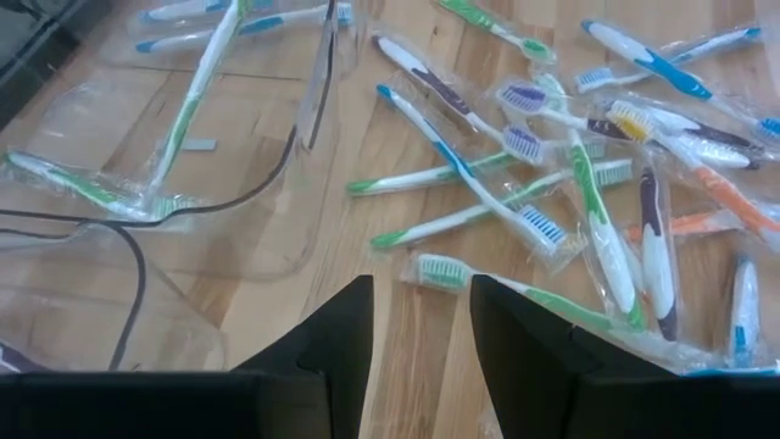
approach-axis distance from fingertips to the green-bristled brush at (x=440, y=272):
0.111 metres
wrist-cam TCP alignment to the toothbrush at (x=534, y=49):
Right by 0.109 metres, up by 0.080 metres
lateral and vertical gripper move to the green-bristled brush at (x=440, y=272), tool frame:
Right by 0.017 metres, down by 0.051 metres
